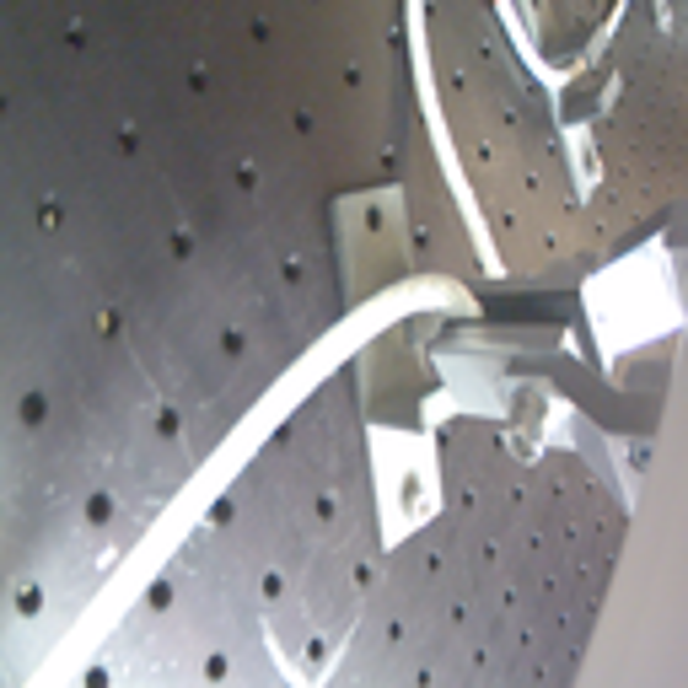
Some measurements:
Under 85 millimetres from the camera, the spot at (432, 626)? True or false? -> false
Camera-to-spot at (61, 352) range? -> 125 millimetres
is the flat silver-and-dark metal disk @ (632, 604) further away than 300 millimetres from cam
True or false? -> flat silver-and-dark metal disk not found
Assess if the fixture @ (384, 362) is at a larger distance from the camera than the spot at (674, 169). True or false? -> false
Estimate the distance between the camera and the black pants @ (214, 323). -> black pants not visible
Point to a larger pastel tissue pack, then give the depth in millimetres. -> not found
